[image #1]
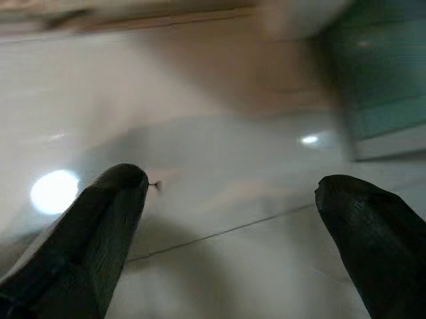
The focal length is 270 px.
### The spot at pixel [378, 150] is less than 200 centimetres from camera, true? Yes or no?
yes

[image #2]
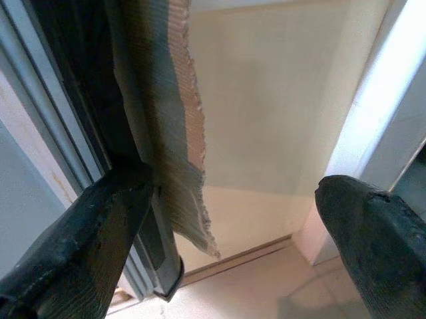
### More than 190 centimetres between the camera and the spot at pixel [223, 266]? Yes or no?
no

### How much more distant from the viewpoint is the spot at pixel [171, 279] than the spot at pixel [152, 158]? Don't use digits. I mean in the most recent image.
four centimetres

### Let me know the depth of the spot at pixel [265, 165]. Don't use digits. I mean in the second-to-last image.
eighty-two centimetres

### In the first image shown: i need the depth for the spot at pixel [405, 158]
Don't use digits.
eighty-nine centimetres

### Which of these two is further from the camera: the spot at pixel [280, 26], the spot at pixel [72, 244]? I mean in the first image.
the spot at pixel [280, 26]

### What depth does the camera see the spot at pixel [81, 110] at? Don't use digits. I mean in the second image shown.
seven centimetres

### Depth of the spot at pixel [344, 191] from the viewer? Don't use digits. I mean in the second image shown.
eight centimetres

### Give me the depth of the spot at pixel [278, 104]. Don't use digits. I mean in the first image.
eighty-four centimetres

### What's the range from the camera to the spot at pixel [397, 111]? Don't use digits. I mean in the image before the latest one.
eighty-three centimetres

